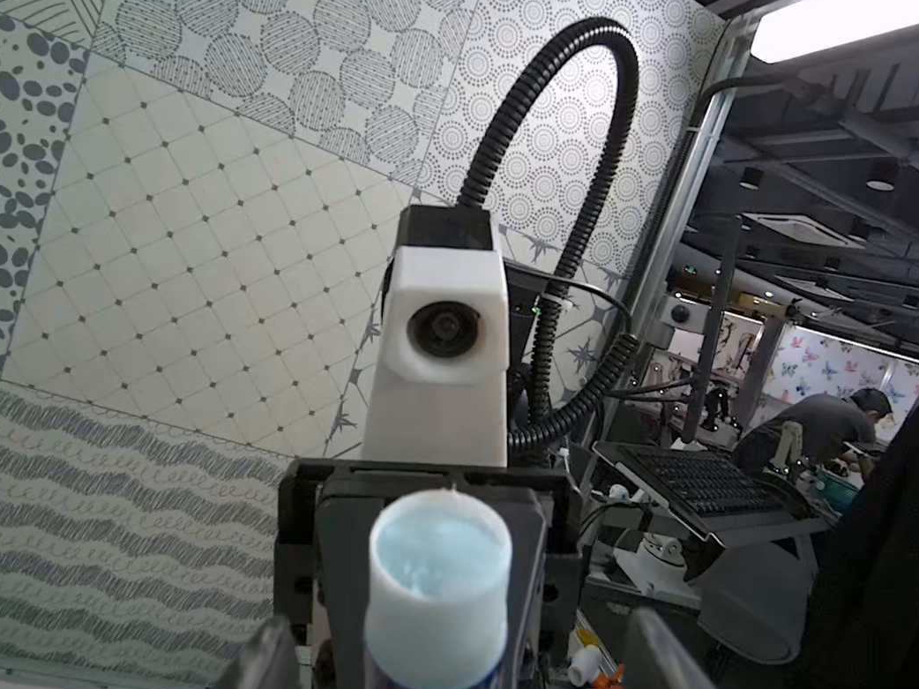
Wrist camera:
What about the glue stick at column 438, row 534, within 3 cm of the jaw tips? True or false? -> True
